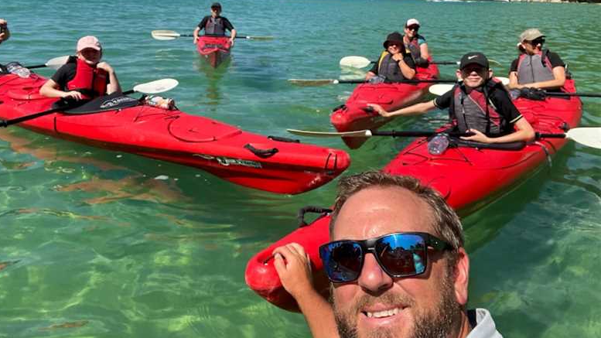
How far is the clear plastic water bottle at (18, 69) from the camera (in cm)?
760.5
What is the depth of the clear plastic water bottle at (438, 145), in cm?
466.4
